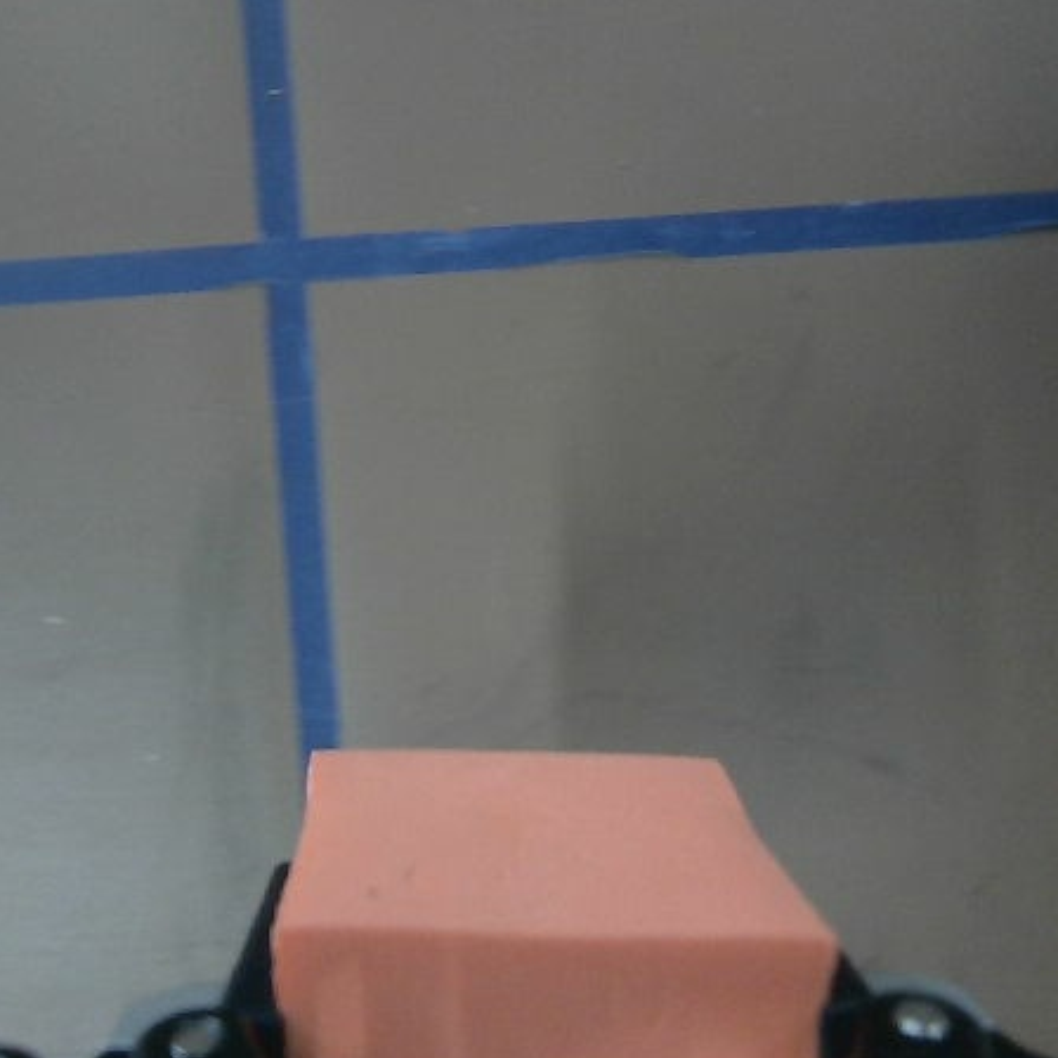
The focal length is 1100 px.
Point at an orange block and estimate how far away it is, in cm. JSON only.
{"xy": [499, 917], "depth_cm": 11.9}
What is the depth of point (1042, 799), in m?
0.256
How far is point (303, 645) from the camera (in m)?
0.257
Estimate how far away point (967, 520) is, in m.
0.252
